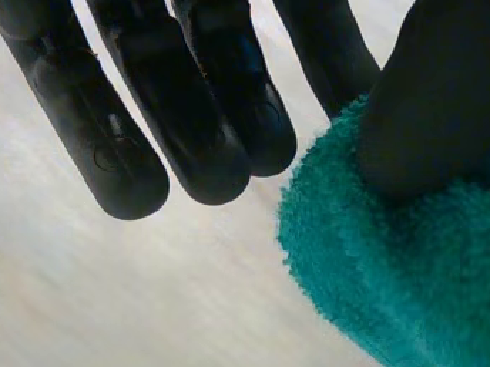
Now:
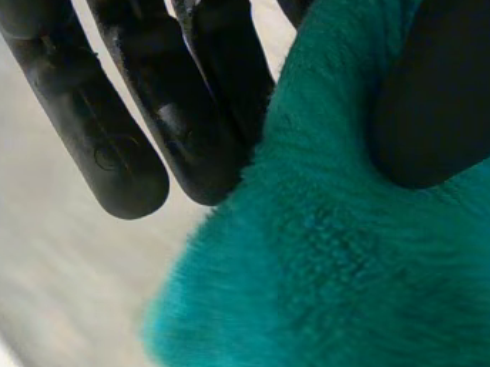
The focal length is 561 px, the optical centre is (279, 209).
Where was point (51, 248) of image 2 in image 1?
out of view
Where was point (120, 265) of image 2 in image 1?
out of view
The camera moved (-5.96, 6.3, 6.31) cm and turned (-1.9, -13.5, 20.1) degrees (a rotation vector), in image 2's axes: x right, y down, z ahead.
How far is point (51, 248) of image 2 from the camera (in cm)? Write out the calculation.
Same point in image 1: out of view, so can't triangulate
Depth by eye: about 74.8 cm
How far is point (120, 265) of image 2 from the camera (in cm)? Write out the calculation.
Same point in image 1: out of view, so can't triangulate
Depth by eye: about 69.7 cm
